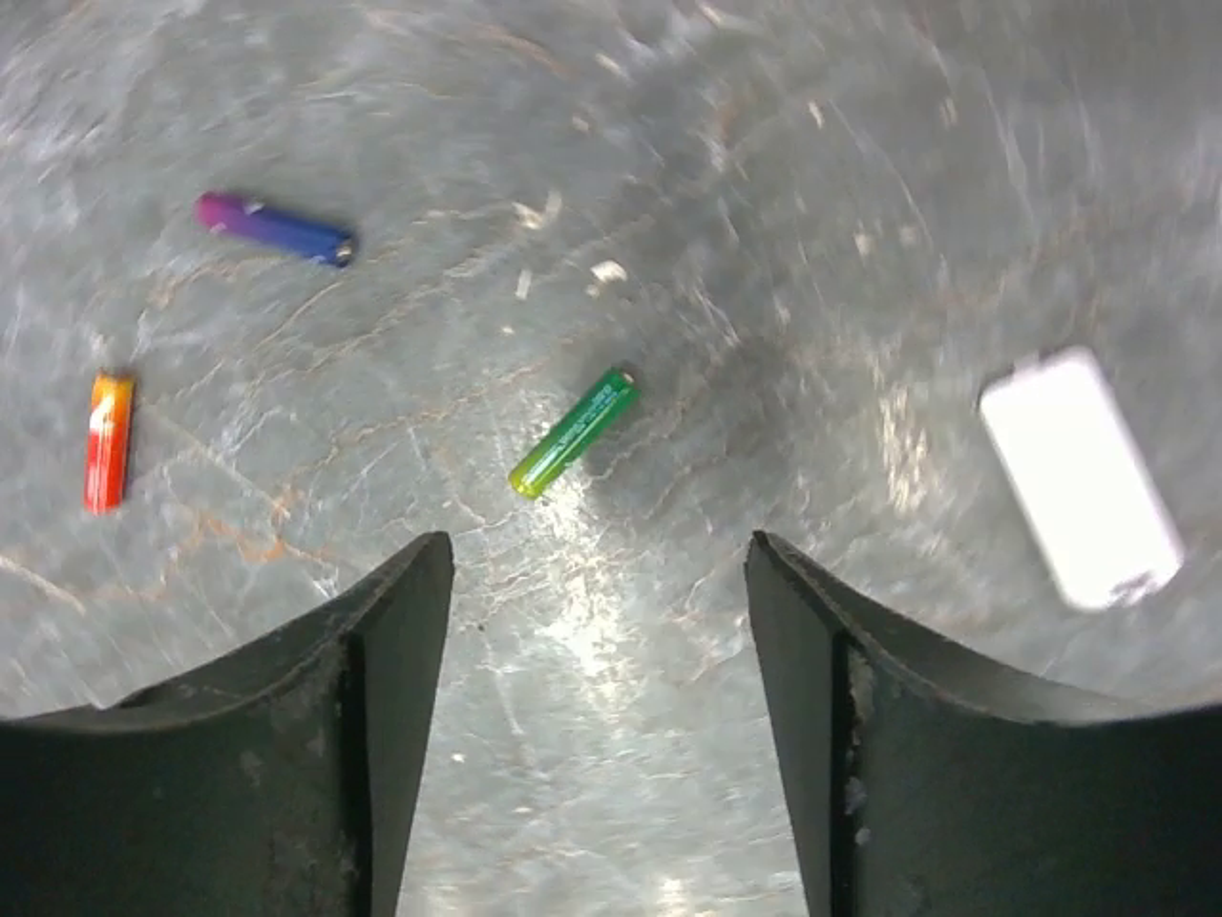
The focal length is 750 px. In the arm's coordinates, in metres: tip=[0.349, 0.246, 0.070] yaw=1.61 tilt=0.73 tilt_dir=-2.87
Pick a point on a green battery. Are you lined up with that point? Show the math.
Green battery: at (613, 392)
Going straight down, the gripper lands at: (641, 488)
Error right in the picture ≈ -0.007 m
Error up in the picture ≈ 0.026 m
Picture right, in the arm's axes = (cos(yaw), sin(yaw)) = (cos(1.61), sin(1.61)) = (-0.039, 0.999)
Picture up, in the arm's axes = (-sin(yaw), cos(yaw)) = (-0.999, -0.039)
Move = error right × picture right + error up × picture up = -0.007 × (-0.039, 0.999) + 0.026 × (-0.999, -0.039) = (-0.026, -0.008) m
Goal = tip + move = (0.349, 0.246) + (-0.026, -0.008) = (0.323, 0.238) m
Distance to move = √((-0.026)² + (-0.008)²) = 0.027 m
Lined up (within 0.02 m)? 0.027 ≥ 0.02, so no
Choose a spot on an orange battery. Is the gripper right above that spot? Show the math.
Orange battery: at (111, 390)
Going straight down, the gripper lands at: (641, 488)
Error right in the picture ≈ -0.157 m
Error up in the picture ≈ 0.027 m
Picture right, in the arm's axes = (cos(yaw), sin(yaw)) = (cos(1.61), sin(1.61)) = (-0.039, 0.999)
Picture up, in the arm's axes = (-sin(yaw), cos(yaw)) = (-0.999, -0.039)
Move = error right × picture right + error up × picture up = -0.157 × (-0.039, 0.999) + 0.027 × (-0.999, -0.039) = (-0.021, -0.158) m
Goal = tip + move = (0.349, 0.246) + (-0.021, -0.158) = (0.328, 0.088) m
Distance to move = √((-0.021)² + (-0.158)²) = 0.159 m
Lined up (within 0.02 m)? 0.159 ≥ 0.02, so no
